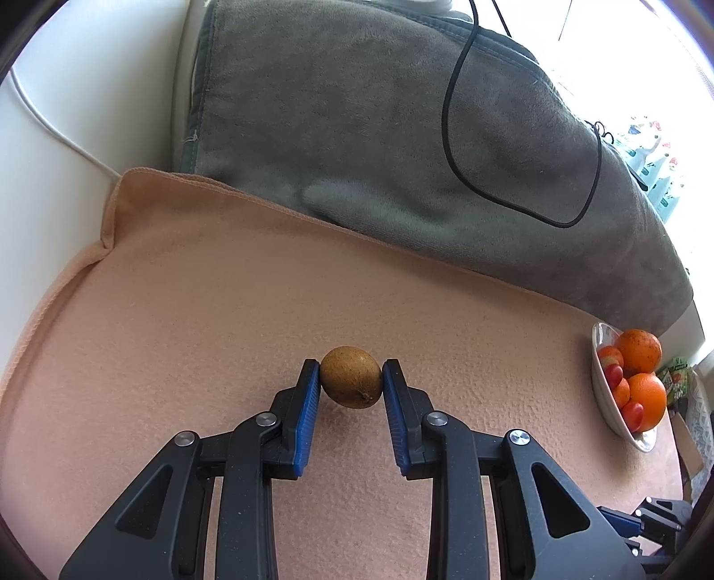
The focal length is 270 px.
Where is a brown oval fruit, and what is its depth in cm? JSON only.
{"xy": [350, 377], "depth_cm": 10.7}
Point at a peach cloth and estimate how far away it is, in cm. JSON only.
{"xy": [201, 304], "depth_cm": 14.3}
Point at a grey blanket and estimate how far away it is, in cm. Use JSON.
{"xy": [316, 111], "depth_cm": 16.3}
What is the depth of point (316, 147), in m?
0.183
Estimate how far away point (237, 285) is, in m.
0.160
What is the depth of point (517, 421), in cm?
14.9
